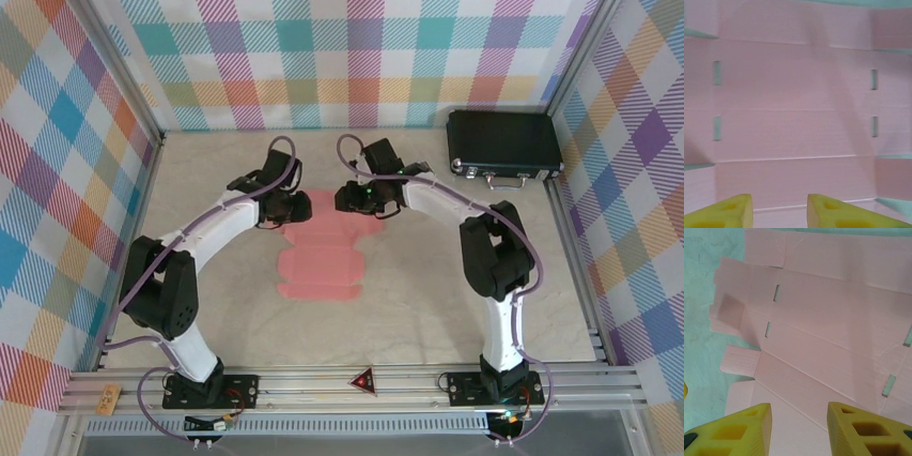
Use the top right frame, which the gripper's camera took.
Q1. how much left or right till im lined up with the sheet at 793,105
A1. Right: 1.3 cm.

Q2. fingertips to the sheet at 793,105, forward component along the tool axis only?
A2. 12.3 cm.

